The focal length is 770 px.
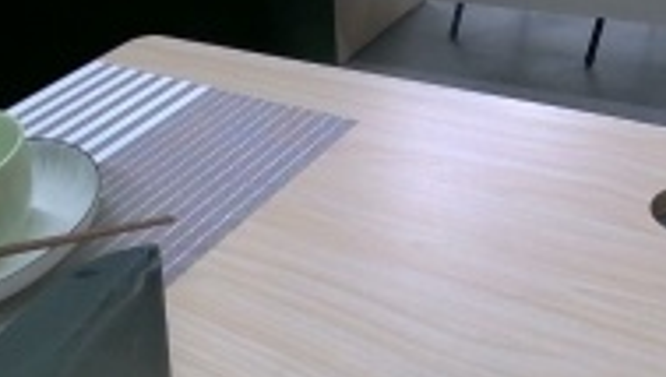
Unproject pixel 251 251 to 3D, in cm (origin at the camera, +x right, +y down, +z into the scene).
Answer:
(-4.8, 3.8, 46.1)

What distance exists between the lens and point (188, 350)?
15.74 inches

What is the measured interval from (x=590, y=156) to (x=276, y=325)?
23.3 centimetres

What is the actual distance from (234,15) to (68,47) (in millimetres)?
363

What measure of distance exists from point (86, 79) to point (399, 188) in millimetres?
355

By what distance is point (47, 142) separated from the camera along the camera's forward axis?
1.785ft

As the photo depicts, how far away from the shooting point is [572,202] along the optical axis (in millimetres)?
453

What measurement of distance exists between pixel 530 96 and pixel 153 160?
1.476 metres

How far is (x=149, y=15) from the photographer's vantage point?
184.6cm

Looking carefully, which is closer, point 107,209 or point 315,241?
point 315,241

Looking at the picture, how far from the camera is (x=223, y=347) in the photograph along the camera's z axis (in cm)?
39.7

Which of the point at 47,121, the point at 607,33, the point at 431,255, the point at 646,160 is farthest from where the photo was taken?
the point at 607,33

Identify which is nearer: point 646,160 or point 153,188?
point 646,160

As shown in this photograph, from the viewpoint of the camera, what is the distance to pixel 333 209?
19.09 inches

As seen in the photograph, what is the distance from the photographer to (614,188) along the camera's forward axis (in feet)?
1.506

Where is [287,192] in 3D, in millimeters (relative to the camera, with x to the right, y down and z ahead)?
(-29, 3, 508)

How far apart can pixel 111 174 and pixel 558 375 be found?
35.3 cm

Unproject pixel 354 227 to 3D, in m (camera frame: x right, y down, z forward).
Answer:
(0.013, 0.024, 0.466)

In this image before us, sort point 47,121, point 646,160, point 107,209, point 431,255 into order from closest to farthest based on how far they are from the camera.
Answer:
point 431,255
point 646,160
point 107,209
point 47,121

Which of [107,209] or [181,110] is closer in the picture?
[107,209]

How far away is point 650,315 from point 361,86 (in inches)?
12.52

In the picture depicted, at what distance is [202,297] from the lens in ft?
1.423

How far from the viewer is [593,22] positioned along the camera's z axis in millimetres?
2148
